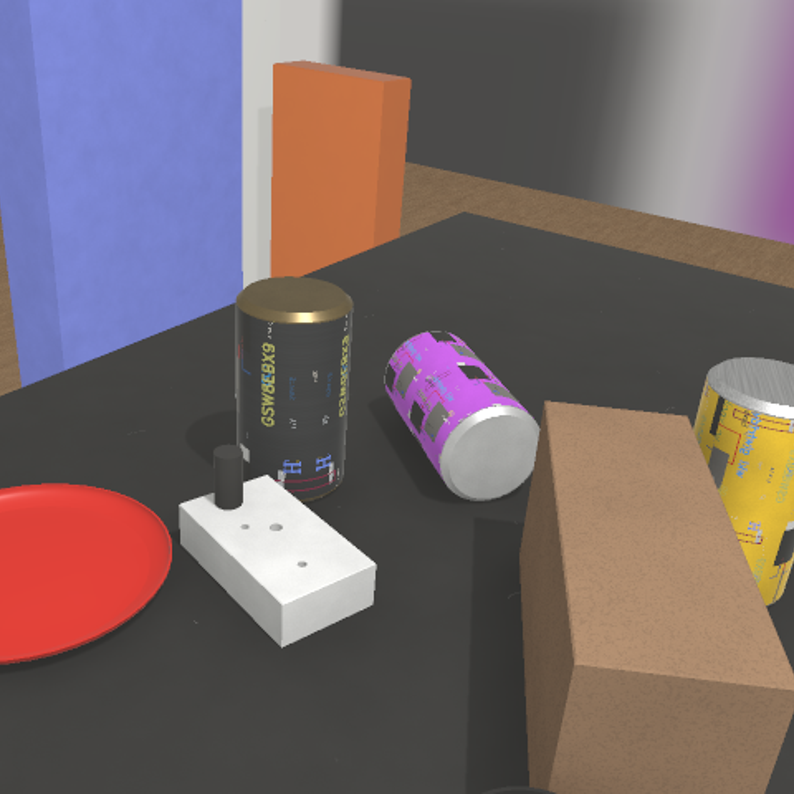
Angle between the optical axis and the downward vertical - 63°
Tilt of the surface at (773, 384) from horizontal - 0°
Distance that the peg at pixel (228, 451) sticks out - 3 centimeters
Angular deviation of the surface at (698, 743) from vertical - 0°
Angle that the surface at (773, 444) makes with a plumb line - 0°
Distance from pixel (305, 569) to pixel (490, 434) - 15 centimeters
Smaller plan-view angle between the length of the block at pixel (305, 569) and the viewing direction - 42°
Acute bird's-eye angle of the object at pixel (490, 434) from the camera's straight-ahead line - 20°
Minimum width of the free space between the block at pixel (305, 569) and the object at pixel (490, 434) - 9 centimeters
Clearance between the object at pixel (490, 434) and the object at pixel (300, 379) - 5 centimeters
